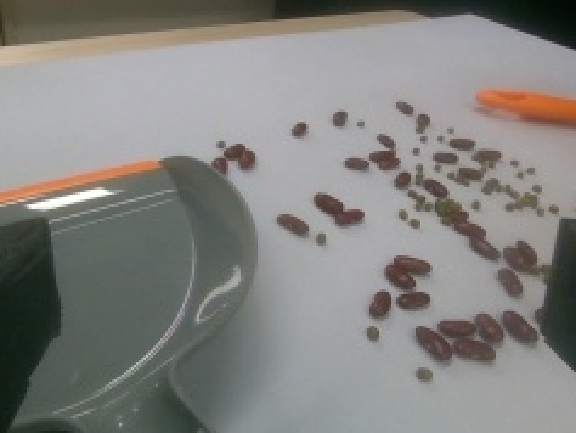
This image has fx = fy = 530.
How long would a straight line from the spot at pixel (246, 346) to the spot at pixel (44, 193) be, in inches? 4.9
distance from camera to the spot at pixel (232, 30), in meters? 0.570
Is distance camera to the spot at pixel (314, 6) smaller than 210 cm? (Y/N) Y
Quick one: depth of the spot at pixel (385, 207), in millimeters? 284
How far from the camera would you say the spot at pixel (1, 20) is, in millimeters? 1279
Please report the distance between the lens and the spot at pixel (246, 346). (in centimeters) 19.3
